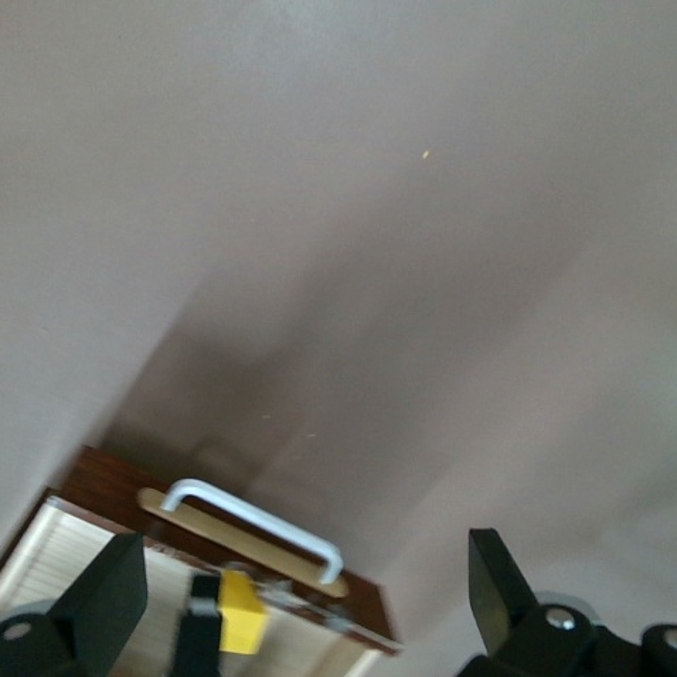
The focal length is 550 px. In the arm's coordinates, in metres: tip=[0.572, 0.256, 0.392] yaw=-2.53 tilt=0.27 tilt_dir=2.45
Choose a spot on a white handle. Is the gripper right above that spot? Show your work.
White handle: pixel (190, 486)
Spot straight below the gripper: (296, 252)
Error right in the picture ~ -0.096 m
Error up in the picture ~ -0.159 m
Picture right, in the arm's axes = (cos(yaw), sin(yaw)) = (cos(-2.53), sin(-2.53)) = (-0.819, -0.574)
Picture up, in the arm's axes = (-sin(yaw), cos(yaw)) = (0.574, -0.819)
Move = error right * picture right + error up * picture up = -0.096 * (-0.819, -0.574) + (-0.159) * (0.574, -0.819) = (-0.013, 0.185) m
New position = tip + move = (0.572, 0.256) + (-0.013, 0.185) = (0.559, 0.441) m
Distance to move = sqrt((-0.013)**2 + 0.185**2) = 0.185 m
Lined up (within 0.02 m)? 0.185 >= 0.02, so no
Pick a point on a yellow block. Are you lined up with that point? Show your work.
Yellow block: pixel (244, 612)
Spot straight below the gripper: (296, 252)
Error right in the picture ~ -0.059 m
Error up in the picture ~ -0.272 m
Picture right, in the arm's axes = (cos(yaw), sin(yaw)) = (cos(-2.53), sin(-2.53)) = (-0.819, -0.574)
Picture up, in the arm's axes = (-sin(yaw), cos(yaw)) = (0.574, -0.819)
Move = error right * picture right + error up * picture up = -0.059 * (-0.819, -0.574) + (-0.272) * (0.574, -0.819) = (-0.108, 0.257) m
New position = tip + move = (0.572, 0.256) + (-0.108, 0.257) = (0.464, 0.513) m
Distance to move = sqrt((-0.108)**2 + 0.257**2) = 0.279 m
Lined up (within 0.02 m)? 0.279 >= 0.02, so no
